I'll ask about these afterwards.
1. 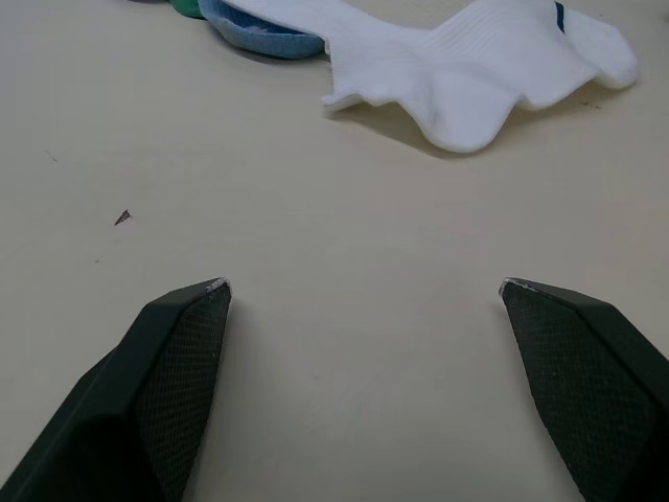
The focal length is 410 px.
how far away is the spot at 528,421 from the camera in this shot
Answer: 9.0 cm
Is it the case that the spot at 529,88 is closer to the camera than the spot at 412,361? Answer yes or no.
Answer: no
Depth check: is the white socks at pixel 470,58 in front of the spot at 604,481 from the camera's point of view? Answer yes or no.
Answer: no
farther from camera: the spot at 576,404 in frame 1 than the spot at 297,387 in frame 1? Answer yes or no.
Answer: no
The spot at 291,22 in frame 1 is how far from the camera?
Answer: 20.7 cm
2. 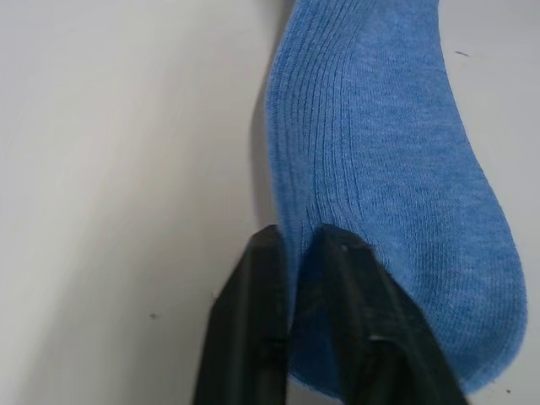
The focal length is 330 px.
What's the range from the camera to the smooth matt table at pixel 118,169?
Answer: 11.2 cm
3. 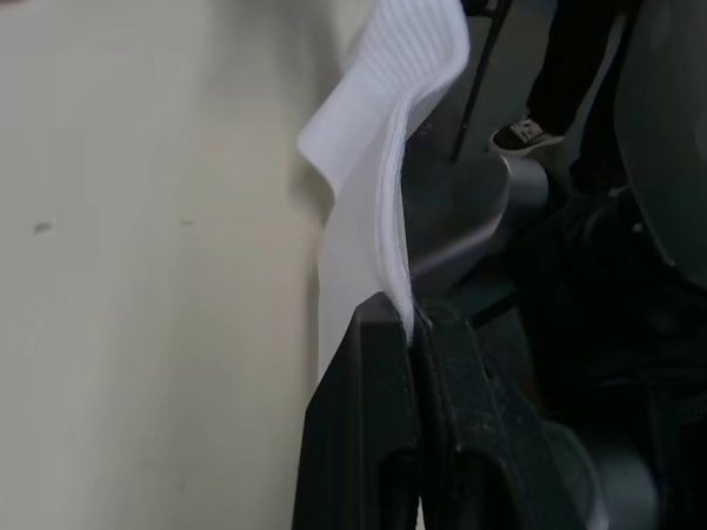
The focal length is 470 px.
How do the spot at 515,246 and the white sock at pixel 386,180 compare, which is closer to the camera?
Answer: the white sock at pixel 386,180
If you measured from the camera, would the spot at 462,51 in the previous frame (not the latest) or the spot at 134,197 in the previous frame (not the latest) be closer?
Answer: the spot at 134,197 in the previous frame (not the latest)
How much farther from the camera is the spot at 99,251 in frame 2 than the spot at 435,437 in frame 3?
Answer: 4.0 cm
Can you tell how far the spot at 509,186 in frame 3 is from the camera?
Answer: 37.6 cm
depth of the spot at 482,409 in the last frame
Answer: 6.0 cm
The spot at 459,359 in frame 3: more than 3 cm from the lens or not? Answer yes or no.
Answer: yes
